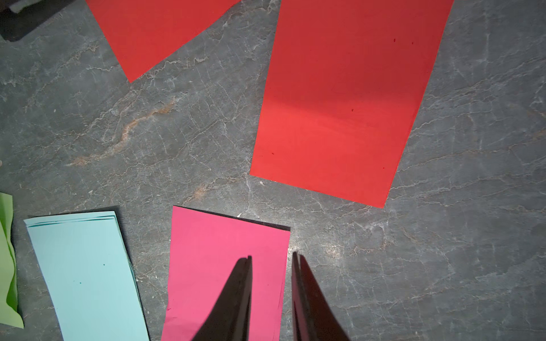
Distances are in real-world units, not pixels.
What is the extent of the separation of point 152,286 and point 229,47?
30.4 centimetres

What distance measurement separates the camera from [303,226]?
22.4 centimetres

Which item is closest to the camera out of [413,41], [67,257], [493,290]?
[413,41]

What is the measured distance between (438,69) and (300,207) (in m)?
0.188

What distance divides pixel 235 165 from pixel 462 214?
249mm

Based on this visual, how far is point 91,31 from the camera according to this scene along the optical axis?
22.2 centimetres

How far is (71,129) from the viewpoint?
0.799 feet

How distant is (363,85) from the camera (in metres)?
0.194

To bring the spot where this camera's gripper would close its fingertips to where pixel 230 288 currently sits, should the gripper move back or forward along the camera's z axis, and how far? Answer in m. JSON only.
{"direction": "back", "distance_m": 0.022}

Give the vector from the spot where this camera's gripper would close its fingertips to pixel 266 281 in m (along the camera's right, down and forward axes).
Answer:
(-0.004, 0.085, 0.143)

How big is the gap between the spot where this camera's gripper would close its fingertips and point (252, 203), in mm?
134

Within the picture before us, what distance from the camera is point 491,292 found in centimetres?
20.9

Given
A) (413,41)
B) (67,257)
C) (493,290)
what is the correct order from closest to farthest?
1. (413,41)
2. (493,290)
3. (67,257)

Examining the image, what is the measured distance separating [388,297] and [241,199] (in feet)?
0.667

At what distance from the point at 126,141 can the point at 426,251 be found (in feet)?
1.214

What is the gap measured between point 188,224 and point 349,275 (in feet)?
0.671

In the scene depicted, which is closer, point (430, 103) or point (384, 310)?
point (430, 103)

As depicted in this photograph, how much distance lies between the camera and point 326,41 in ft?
0.631

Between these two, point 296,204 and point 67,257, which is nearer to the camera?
point 296,204

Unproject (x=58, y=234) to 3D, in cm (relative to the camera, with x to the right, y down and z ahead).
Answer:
(-29.4, 9.1, 26.6)

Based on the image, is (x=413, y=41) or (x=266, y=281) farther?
(x=266, y=281)

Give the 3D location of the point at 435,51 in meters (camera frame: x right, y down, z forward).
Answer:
(0.160, -0.102, 0.182)

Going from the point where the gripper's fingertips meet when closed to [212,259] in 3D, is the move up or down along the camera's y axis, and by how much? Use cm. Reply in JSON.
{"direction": "down", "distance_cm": 6.1}

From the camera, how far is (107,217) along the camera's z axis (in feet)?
0.817

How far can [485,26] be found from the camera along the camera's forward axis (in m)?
0.176

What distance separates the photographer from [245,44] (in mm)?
203

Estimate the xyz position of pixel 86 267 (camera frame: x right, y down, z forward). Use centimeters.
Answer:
(-25.7, 13.5, 26.9)
